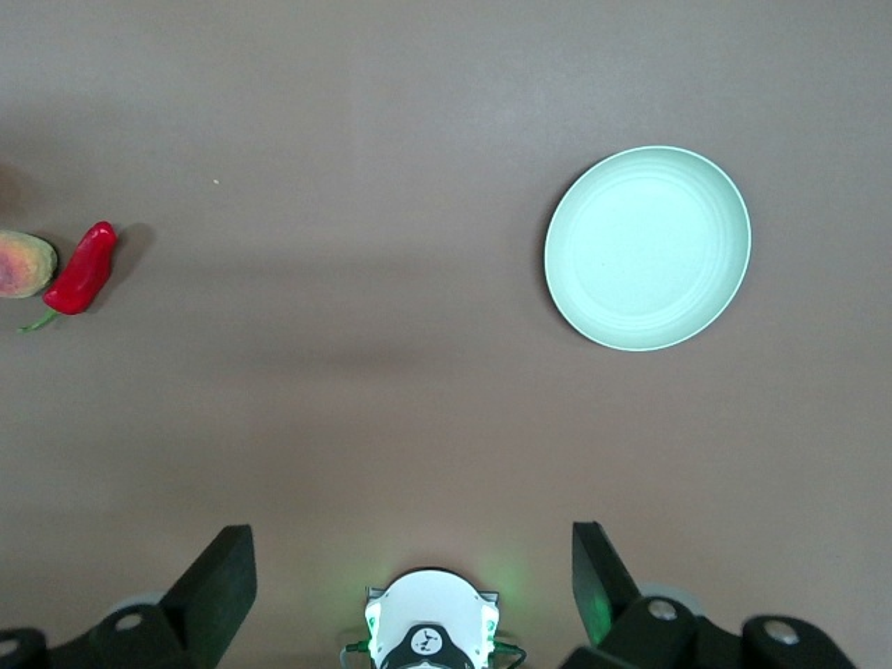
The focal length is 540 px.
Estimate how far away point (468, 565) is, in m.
0.741
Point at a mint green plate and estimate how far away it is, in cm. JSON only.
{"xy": [648, 236], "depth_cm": 59.9}
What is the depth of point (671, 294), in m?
0.616
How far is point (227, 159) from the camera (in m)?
0.591
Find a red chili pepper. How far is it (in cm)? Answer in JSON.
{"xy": [81, 279], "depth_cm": 60.3}
